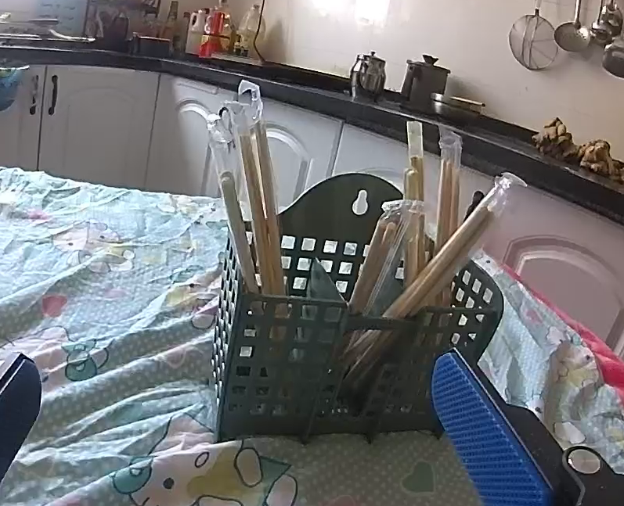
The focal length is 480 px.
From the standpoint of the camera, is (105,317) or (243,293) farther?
(105,317)

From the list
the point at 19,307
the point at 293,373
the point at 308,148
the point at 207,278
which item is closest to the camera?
the point at 293,373

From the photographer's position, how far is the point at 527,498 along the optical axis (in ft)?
0.23

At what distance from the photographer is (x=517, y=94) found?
4.299 ft

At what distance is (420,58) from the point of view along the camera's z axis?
1.51 m

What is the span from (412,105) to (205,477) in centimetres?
131.9

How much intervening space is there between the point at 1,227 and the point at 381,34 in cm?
149.6

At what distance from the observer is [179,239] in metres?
0.56

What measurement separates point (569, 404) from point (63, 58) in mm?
1564

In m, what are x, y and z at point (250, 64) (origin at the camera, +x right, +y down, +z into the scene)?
(-0.168, -0.555, 1.339)

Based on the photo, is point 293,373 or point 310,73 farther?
point 310,73

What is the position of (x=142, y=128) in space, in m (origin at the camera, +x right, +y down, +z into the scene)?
(-0.598, -0.448, 1.615)

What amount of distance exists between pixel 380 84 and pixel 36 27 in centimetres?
127.5

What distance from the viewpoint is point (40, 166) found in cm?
139.6

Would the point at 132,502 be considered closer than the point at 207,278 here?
Yes

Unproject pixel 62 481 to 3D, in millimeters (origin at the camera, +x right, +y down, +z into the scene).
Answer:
(-132, 130, 219)

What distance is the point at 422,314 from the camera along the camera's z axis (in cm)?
29.5

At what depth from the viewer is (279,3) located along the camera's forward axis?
75.61 inches

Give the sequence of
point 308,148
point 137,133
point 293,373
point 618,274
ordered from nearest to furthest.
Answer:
point 293,373
point 618,274
point 308,148
point 137,133

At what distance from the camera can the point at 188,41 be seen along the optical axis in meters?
1.93

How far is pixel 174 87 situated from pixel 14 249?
124.5 centimetres

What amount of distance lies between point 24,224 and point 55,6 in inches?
66.23

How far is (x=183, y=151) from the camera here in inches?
60.44
